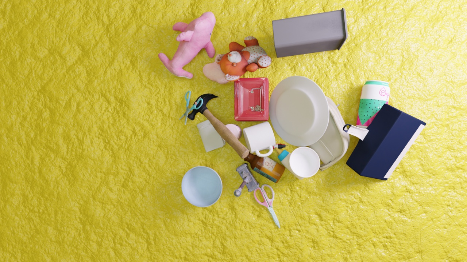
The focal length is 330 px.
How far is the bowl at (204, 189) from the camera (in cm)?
123.4
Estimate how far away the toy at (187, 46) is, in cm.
120.2
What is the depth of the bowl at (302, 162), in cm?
114.3
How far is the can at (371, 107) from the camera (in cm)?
113.0
